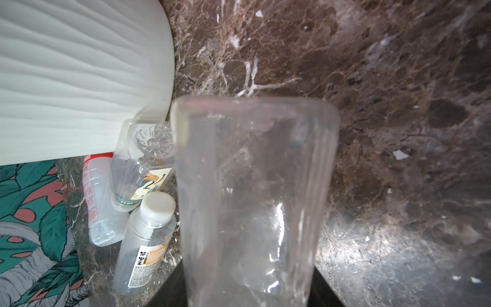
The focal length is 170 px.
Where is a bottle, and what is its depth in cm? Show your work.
Position in the image: (151, 227)
Opposite edges: (124, 237), (165, 251)
Size in the image = √((165 - 124)² + (251 - 237)²) = 43 px
Real size ≈ 5.3 cm
Depth = focal length · real size / size in the image = 170 · 5.3 / 43 = 21.0 cm
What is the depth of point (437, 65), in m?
0.104
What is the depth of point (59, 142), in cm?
16.7
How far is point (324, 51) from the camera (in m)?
0.135
